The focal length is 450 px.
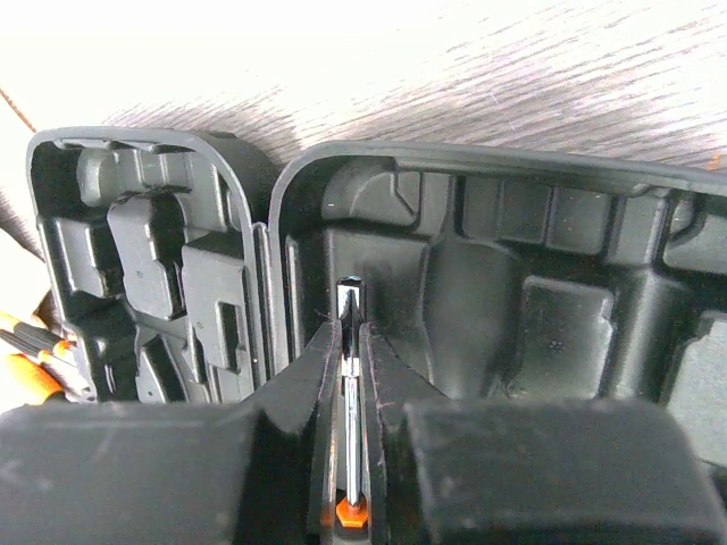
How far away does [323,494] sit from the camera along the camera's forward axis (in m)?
0.08

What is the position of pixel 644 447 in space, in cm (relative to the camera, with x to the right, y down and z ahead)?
(2.1, 1.2, 3.2)

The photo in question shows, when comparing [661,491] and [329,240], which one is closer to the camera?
[661,491]

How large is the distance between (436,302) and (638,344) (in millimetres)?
56

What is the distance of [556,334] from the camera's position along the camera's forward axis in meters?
0.12

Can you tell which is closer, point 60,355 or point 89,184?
point 89,184

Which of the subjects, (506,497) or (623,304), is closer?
(506,497)

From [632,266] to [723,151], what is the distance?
0.03 metres

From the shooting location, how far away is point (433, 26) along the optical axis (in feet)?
0.41

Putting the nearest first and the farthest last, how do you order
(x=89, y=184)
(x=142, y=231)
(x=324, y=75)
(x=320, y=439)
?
1. (x=320, y=439)
2. (x=324, y=75)
3. (x=142, y=231)
4. (x=89, y=184)

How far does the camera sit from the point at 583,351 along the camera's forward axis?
0.11 metres

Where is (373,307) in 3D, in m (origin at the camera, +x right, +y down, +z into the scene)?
(0.005, 0.010, 0.154)

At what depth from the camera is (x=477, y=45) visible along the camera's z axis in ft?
0.39

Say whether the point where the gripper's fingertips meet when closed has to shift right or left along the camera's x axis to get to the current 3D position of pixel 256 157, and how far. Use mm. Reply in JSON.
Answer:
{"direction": "left", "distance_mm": 33}

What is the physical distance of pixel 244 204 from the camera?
0.14 metres

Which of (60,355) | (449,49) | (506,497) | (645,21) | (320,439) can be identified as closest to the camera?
(506,497)

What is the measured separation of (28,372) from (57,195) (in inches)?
8.21

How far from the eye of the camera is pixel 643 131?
108mm

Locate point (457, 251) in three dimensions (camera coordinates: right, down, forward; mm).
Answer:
(30, -8, 135)

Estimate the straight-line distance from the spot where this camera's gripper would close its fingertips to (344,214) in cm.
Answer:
4.0

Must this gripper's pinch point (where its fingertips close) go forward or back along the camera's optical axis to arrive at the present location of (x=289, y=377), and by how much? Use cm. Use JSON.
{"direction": "back", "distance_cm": 5.4}

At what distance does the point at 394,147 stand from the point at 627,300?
0.07 metres

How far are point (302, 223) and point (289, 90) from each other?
49 millimetres

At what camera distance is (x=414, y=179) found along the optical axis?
0.14 meters

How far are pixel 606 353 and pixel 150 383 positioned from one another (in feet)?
0.72

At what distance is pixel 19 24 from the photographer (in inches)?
8.83

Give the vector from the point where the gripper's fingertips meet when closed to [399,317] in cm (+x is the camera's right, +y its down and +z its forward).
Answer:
(1.6, -0.4, 0.1)
